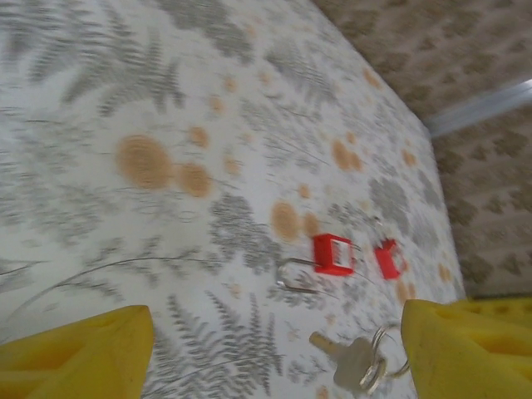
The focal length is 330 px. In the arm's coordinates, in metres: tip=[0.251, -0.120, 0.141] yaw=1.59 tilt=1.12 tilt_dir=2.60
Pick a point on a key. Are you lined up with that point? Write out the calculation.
Key: pixel (357, 374)
Going straight down, the gripper lands at: (100, 331)
Error right in the picture ≈ 0.072 m
Error up in the picture ≈ -0.020 m
Picture right, in the arm's axes = (cos(yaw), sin(yaw)) = (cos(1.59), sin(1.59)) = (-0.019, 1.000)
Picture up, in the arm's axes = (-sin(yaw), cos(yaw)) = (-1.000, -0.019)
Move = error right · picture right + error up · picture up = 0.072 · (-0.019, 1.000) + (-0.020) · (-1.000, -0.019) = (0.019, 0.072) m
Target = tip + move = (0.251, -0.120) + (0.019, 0.072) = (0.270, -0.048) m
Distance to move = √(0.019² + 0.072²) = 0.074 m
Lined up (within 0.02 m)? 0.074 ≥ 0.02, so no
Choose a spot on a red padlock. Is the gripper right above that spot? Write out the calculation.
Red padlock: pixel (333, 249)
Going straight down, the gripper lands at: (100, 331)
Error right in the picture ≈ 0.206 m
Error up in the picture ≈ 0.080 m
Picture right, in the arm's axes = (cos(yaw), sin(yaw)) = (cos(1.59), sin(1.59)) = (-0.019, 1.000)
Picture up, in the arm's axes = (-sin(yaw), cos(yaw)) = (-1.000, -0.019)
Move = error right · picture right + error up · picture up = 0.206 · (-0.019, 1.000) + 0.080 · (-1.000, -0.019) = (-0.084, 0.204) m
Target = tip + move = (0.251, -0.120) + (-0.084, 0.204) = (0.167, 0.084) m
Distance to move = √((-0.084)² + 0.204²) = 0.221 m
Lined up (within 0.02 m)? 0.221 ≥ 0.02, so no
